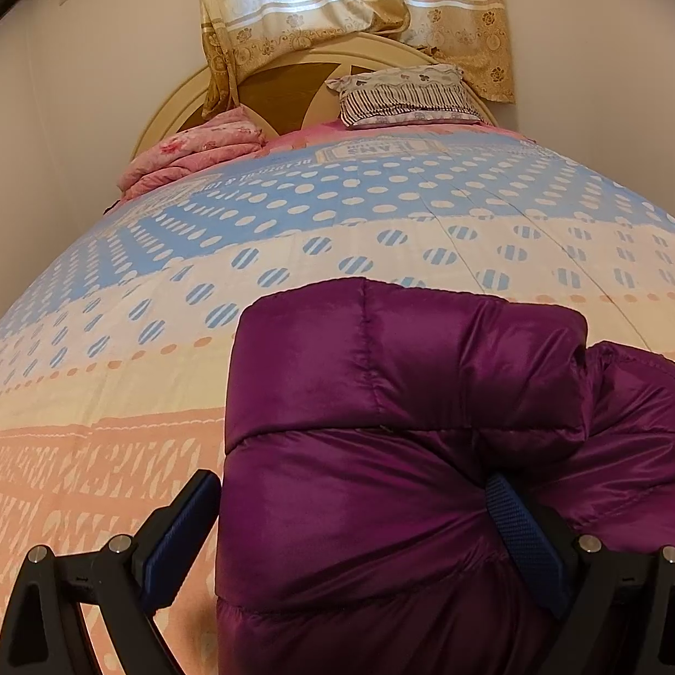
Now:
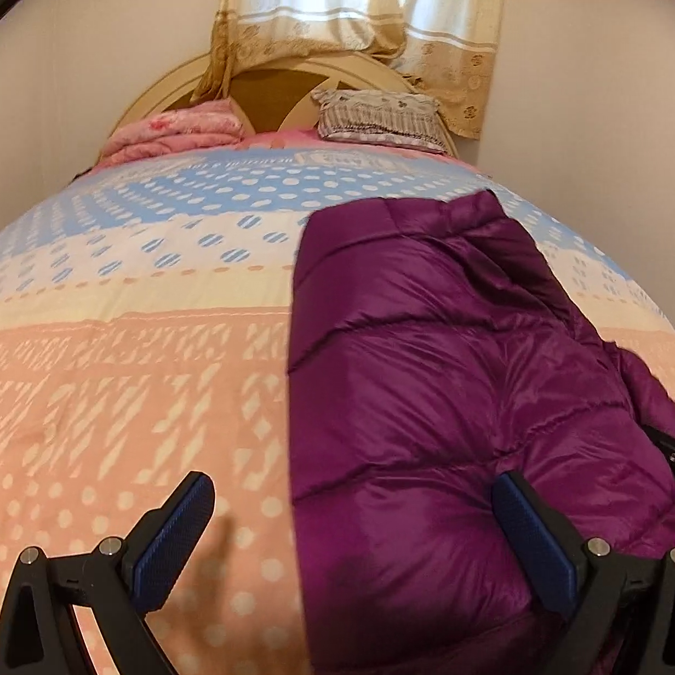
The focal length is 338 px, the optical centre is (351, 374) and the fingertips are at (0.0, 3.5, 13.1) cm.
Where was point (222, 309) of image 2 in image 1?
[194, 414]
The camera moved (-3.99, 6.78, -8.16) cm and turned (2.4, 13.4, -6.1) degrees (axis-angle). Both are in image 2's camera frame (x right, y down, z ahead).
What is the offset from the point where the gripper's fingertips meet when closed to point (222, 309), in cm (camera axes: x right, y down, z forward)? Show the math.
Match in image 1: (194, 414)
Lens distortion: large, but it mostly cancels out here
Without the rotation = (194, 414) rotated by (-2.4, -13.4, 6.1) degrees = (78, 412)
Shift in x = 78 - 222 = -144 px
Pixels from centre = 78 - 351 = -273 px
Depth = (focal length × move right - pixels from centre × move ahead) / shift = (338 × (-3.99) - (-273) × (-8.16)) / (-144) = (-1348.62 - 2227.68) / (-144) = -3576.3 / (-144) = 24.8 cm
Right of the camera ≈ -10.1 cm
Down from the camera ≈ -5.1 cm
From the fingertips = (right, down, depth) - fingertips = (-10.1, -5.1, 24.8) - (0.0, 3.5, 13.1) = (-10.1, -8.6, 11.7) cm
Would closing now pinch that exact spot? no
